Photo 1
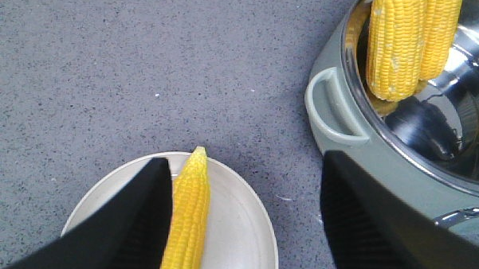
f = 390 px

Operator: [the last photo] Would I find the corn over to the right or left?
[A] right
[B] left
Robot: [A] right
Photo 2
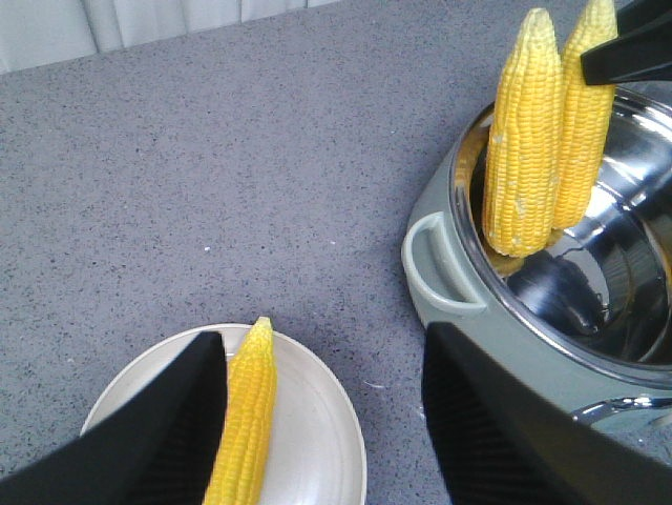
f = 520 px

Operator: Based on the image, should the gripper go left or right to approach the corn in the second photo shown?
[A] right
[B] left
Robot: [A] right
